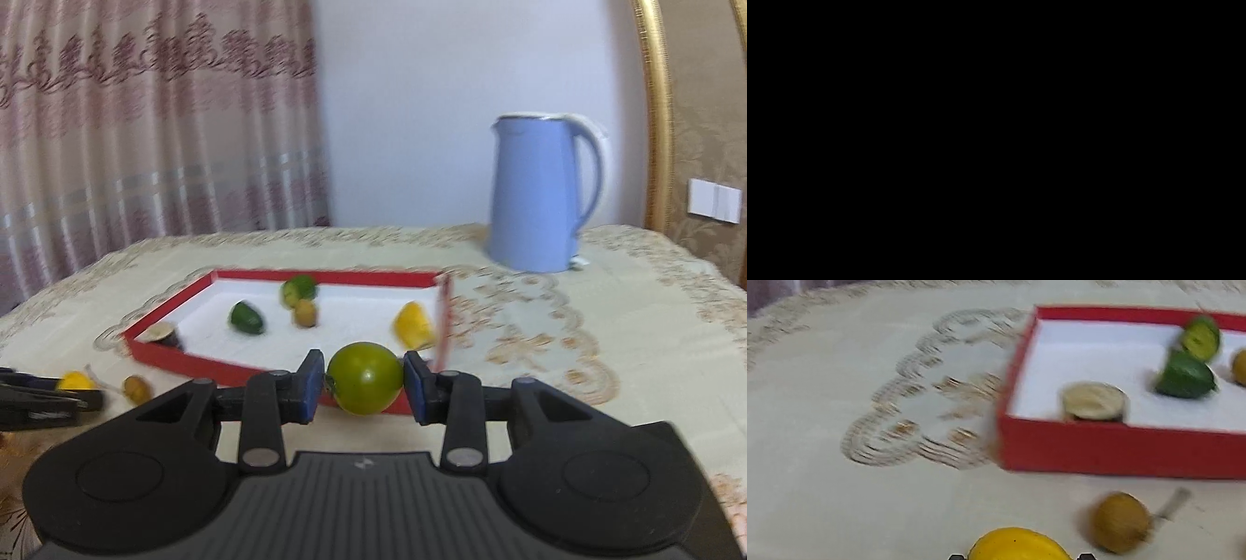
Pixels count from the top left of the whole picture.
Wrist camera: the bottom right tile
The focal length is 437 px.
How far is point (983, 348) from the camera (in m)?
0.377
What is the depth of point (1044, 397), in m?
0.296
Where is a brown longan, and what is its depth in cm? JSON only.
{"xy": [1121, 523], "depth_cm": 17.3}
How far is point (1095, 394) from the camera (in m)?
0.227
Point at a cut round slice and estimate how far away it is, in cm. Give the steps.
Pixel: (1093, 404)
Edges: (1059, 400), (1127, 402)
Size in the image = sqrt((1127 - 1059)^2 + (402 - 400)^2) = 68 px
Physical size ≈ 3.5 cm
Distance from the camera = focal length * physical size / size in the image = 437 * 3.5 / 68 = 22.5 cm
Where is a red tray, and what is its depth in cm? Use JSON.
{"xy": [1223, 450], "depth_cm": 20.3}
